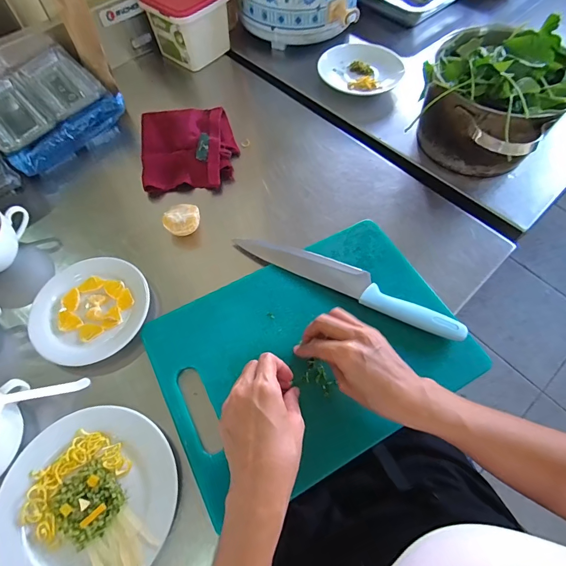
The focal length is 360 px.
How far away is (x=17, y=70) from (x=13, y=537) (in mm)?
679

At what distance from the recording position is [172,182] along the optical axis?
0.547m

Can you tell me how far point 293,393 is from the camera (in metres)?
0.376

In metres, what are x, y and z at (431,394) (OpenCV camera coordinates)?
(0.143, 0.107, 0.343)

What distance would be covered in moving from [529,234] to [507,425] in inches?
59.37

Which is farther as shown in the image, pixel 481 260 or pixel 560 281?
pixel 560 281

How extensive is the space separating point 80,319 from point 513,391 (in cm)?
143.8

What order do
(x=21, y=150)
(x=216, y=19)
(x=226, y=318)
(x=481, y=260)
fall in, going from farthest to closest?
(x=216, y=19), (x=21, y=150), (x=481, y=260), (x=226, y=318)

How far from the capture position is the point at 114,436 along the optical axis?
38.6 cm

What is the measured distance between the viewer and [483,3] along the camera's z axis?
78.2cm

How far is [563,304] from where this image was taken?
1463 millimetres

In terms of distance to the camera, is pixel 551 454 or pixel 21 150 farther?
pixel 21 150

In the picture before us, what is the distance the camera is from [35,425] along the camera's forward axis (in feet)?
1.347

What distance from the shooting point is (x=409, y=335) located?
0.426m

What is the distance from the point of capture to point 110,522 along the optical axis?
346 mm

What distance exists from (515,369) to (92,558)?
1423 millimetres

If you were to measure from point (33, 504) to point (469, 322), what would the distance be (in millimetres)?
1406

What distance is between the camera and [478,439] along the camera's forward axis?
13.02 inches

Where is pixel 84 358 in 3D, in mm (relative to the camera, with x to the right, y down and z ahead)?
(-239, 91, 428)

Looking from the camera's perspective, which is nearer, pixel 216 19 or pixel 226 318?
pixel 226 318

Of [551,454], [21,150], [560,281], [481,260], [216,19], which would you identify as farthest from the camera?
[560,281]

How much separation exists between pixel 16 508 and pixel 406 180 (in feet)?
2.044

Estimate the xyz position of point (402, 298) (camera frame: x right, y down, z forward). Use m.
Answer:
(0.153, 0.020, 0.456)
